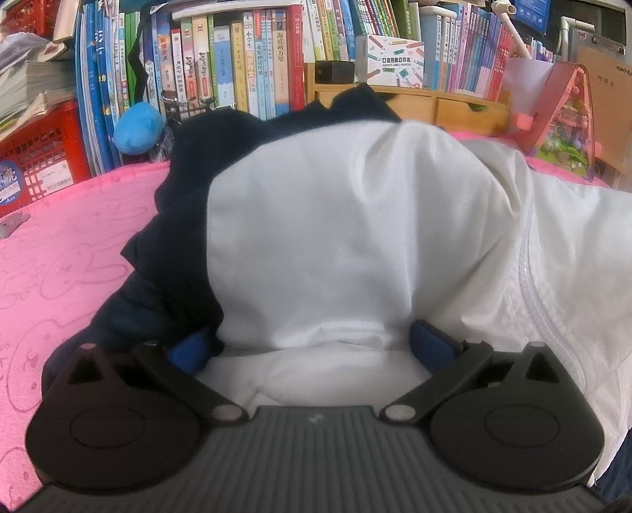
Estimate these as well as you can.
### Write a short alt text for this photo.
A gripper reaches toward a white and dark navy garment on a pink surface, with rows of books behind it.

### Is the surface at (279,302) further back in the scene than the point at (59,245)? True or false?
False.

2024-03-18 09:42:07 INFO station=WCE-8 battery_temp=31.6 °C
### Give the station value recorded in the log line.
The station value is WCE-8.

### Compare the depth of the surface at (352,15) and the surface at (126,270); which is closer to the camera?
The surface at (126,270) is nearer the lens.

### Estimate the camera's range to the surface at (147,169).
35.2 cm.

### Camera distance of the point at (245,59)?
Estimated at 38.4 cm.

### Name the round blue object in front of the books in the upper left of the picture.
It looks like a small blue plush toy or fuzzy ball.

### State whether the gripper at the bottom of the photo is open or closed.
The gripper is open, with its two jaws spread well apart.

